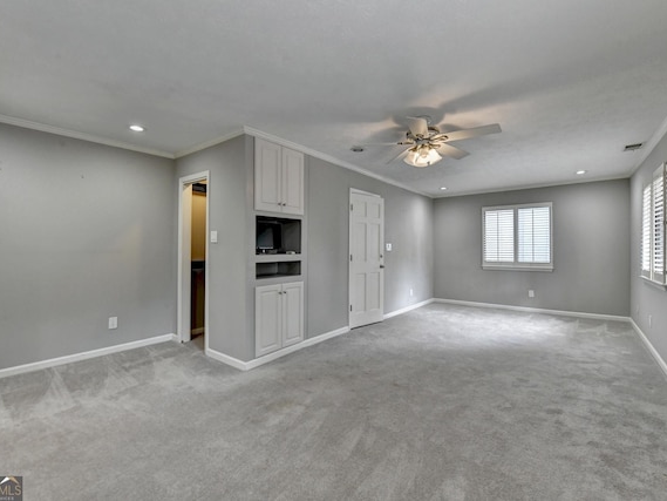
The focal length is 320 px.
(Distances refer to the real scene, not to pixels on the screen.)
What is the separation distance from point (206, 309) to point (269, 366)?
40.0 inches

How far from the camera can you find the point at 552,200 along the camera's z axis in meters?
6.15

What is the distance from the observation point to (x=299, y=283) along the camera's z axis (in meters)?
3.95

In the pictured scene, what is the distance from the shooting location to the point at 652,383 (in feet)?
10.2

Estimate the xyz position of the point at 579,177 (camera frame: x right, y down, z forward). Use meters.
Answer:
(4.21, -1.25, 5.70)

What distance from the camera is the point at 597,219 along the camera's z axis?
5783 mm

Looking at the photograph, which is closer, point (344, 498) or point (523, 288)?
point (344, 498)

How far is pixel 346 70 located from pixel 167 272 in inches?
135

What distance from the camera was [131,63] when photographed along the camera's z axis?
2122 millimetres

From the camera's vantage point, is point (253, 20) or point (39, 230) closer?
point (253, 20)

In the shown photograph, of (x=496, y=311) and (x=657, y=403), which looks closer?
(x=657, y=403)

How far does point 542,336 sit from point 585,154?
2.50m

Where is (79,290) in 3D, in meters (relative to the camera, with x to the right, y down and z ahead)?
(-2.81, 0.44, 3.48)

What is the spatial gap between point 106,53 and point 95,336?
9.87 feet

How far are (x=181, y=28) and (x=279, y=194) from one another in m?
2.00

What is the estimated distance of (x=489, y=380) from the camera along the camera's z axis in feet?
10.3

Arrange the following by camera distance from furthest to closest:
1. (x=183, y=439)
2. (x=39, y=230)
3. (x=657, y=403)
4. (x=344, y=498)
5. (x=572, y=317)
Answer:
(x=572, y=317) > (x=39, y=230) > (x=657, y=403) > (x=183, y=439) > (x=344, y=498)

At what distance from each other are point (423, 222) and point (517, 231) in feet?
5.83

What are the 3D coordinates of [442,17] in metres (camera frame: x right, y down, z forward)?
(0.57, -1.24, 1.74)

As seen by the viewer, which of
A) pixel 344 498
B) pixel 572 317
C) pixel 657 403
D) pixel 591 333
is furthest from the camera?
pixel 572 317

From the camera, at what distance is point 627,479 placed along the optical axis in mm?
1827

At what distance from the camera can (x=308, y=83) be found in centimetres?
243

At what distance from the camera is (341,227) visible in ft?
15.4
